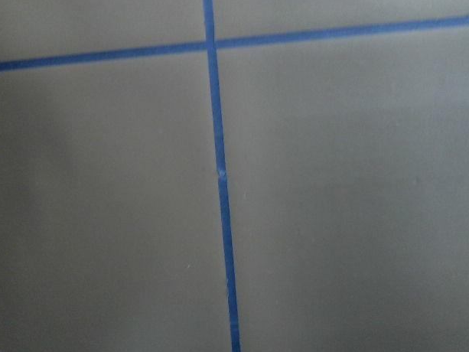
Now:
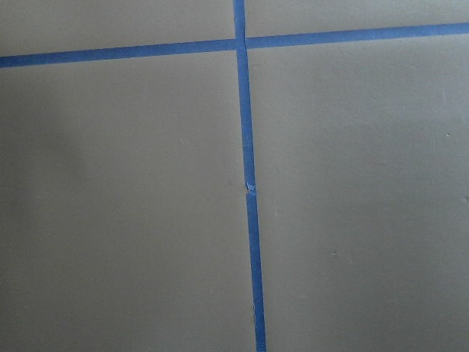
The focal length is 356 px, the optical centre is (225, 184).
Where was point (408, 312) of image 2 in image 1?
[369, 285]
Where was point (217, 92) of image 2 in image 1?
[191, 88]
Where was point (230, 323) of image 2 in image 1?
[206, 295]
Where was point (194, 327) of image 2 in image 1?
[174, 298]
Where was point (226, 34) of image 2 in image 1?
[198, 36]
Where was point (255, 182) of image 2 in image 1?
[225, 168]
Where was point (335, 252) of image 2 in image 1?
[299, 230]
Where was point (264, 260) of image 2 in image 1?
[235, 237]
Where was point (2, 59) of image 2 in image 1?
[6, 63]
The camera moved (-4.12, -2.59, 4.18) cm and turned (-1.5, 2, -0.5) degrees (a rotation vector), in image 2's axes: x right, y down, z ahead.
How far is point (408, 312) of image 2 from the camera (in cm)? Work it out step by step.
In image 1: (369, 285)
Lens distortion: small
Corrected for the turn = (369, 285) rotated by (1.5, -2, 0.5) degrees = (353, 275)
Parallax in x = 353 - 408 = -55 px
Pixels from centre = 353 - 225 = 128 px
Depth = (focal length * move right - pixels from centre * move ahead) / parallax = (356 * (-4.12) - 128 * 4.18) / (-55) = (-1466.72 - 535.04) / (-55) = -2001.76 / (-55) = 36.4 cm
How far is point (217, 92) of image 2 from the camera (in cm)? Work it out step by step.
In image 1: (191, 88)
Lens distortion: small
Corrected for the turn = (191, 88) rotated by (1.5, -2, 0.5) degrees = (179, 77)
Parallax in x = 179 - 217 = -38 px
Pixels from centre = 179 - 225 = -46 px
Depth = (focal length * move right - pixels from centre * move ahead) / parallax = (356 * (-4.12) - (-46) * 4.18) / (-38) = (-1466.72 - (-192.28)) / (-38) = -1274.44 / (-38) = 33.5 cm
